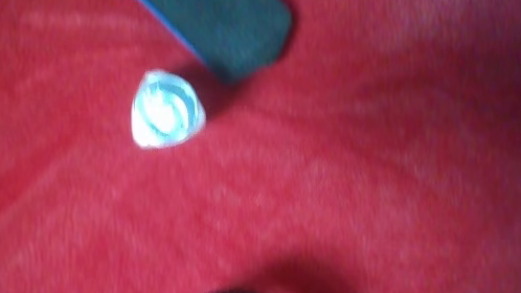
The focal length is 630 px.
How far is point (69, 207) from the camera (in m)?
0.397
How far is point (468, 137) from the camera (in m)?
0.397
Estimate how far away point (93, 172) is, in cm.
39.5
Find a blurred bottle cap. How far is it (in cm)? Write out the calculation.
Pixel: (165, 109)
Edges: (168, 72), (168, 147)
Span in pixels = 147 - 72 = 75 px
Physical span ≈ 3.9 cm
Depth = focal length × physical span / span in pixels = 630 × 3.9 / 75 = 32.8 cm
